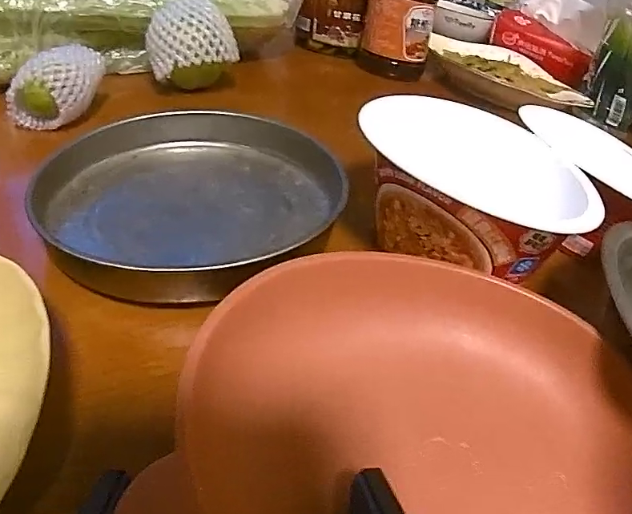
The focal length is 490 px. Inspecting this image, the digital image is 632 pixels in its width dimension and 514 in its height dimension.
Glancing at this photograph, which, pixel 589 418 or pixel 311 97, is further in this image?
pixel 311 97

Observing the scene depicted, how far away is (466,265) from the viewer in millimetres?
181

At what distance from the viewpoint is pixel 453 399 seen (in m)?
0.151

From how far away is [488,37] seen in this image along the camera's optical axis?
559 millimetres

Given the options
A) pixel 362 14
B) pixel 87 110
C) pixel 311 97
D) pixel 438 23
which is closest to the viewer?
pixel 87 110

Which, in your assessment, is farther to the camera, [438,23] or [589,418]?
[438,23]

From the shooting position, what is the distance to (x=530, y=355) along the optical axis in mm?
161

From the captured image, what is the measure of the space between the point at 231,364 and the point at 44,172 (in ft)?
0.462

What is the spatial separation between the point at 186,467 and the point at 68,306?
0.097m

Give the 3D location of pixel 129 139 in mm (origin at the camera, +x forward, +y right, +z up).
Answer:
(242, -95, 65)

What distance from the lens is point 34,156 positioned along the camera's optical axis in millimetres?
245

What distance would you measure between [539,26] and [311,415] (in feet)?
1.901

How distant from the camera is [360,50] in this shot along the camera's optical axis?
0.433 metres

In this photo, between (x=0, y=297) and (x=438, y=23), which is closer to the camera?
(x=0, y=297)

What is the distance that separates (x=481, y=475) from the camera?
5.24 inches

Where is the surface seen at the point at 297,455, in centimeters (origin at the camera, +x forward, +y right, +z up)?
(12.0, -0.4, -5.1)

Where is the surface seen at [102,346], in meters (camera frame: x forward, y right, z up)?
(0.151, -0.071, -0.028)

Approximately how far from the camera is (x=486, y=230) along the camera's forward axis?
16.5cm

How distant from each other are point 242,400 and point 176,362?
0.040 m

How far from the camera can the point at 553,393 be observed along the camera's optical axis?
15.4cm

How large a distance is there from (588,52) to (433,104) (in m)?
0.407

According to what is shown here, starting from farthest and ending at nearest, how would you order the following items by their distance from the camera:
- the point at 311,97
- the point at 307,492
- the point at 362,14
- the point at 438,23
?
the point at 438,23, the point at 362,14, the point at 311,97, the point at 307,492

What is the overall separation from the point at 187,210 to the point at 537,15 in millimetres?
542
